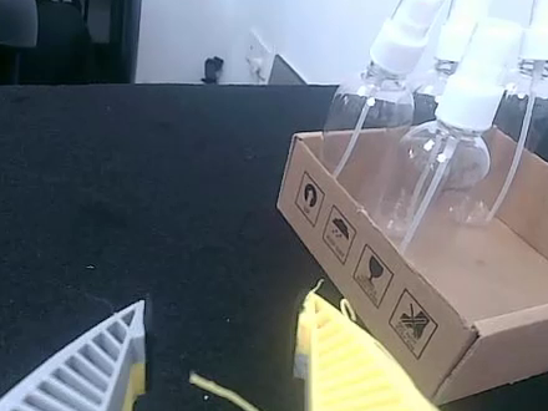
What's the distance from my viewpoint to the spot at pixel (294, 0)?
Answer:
137.4 cm
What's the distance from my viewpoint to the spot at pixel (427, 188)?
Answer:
26.9 cm
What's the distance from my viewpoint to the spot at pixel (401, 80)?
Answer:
28.0 cm
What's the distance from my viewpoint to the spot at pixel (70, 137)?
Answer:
37.0 cm
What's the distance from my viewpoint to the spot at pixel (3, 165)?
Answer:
33.1 cm
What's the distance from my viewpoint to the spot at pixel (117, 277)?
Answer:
27.8 cm
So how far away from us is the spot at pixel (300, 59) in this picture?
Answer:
137.8 cm
